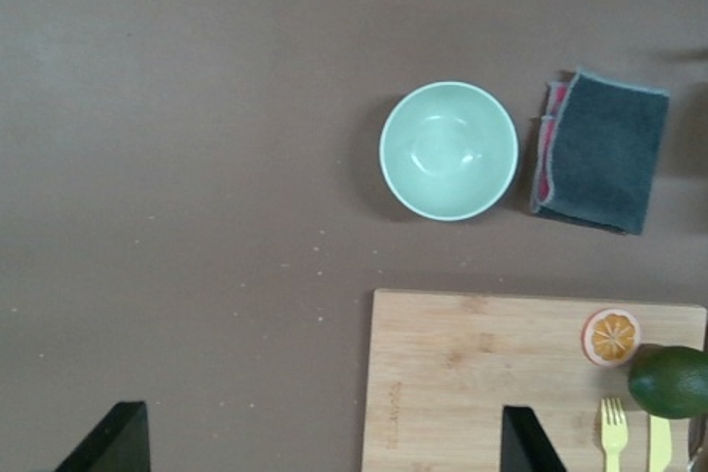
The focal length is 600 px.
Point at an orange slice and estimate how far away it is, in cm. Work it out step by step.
Pixel: (611, 331)
Edge pixels: (583, 337), (640, 337)
Size in pixels = 640 - 583 = 57 px
Real size: about 5.6 cm
Depth = focal length * real size / size in pixels = 600 * 5.6 / 57 = 58.9 cm
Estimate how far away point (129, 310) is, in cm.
56.8
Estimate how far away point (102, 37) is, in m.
0.547
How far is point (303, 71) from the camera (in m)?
0.559
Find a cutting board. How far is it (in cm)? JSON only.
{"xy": [453, 358], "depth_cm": 57.2}
